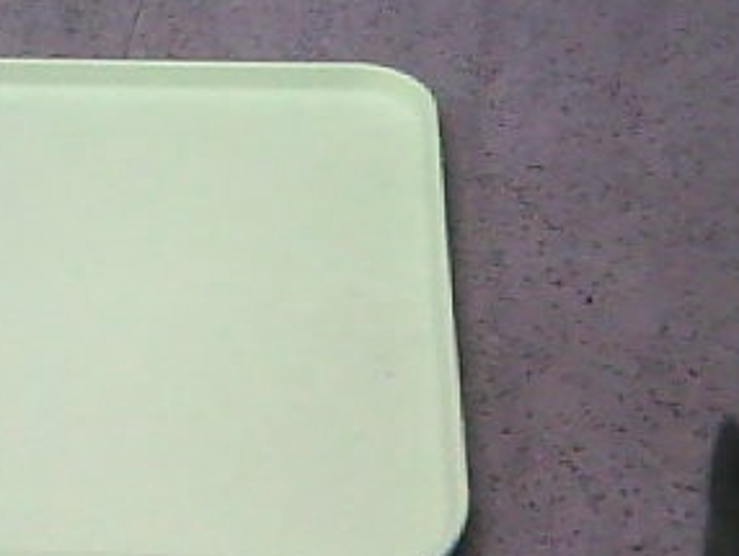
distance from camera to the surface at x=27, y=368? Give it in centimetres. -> 40.7
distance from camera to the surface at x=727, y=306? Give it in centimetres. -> 44.5
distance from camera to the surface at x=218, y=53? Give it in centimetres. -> 56.8
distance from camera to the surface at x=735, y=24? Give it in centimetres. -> 59.3
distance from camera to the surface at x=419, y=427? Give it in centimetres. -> 39.4
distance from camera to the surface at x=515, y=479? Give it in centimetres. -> 38.4
